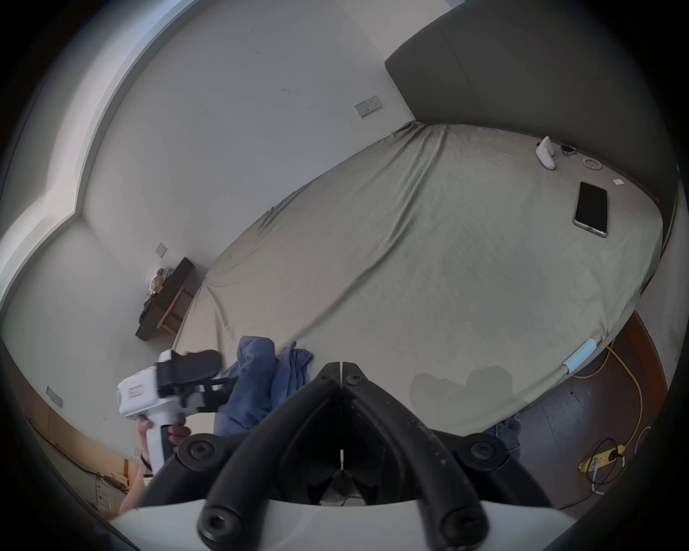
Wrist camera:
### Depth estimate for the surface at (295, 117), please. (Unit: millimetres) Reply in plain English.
Seen from the camera, the surface at (295, 117) lies at a depth of 1056 mm.

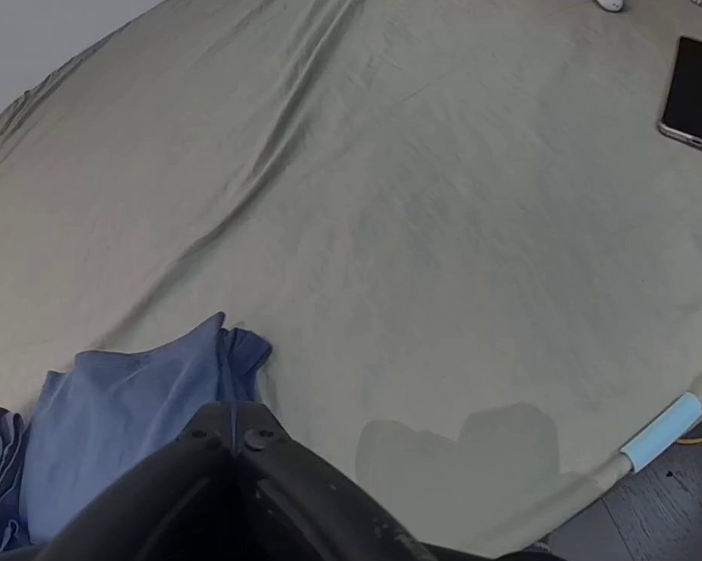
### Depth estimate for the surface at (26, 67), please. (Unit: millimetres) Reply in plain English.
Seen from the camera, the surface at (26, 67) lies at a depth of 1009 mm.

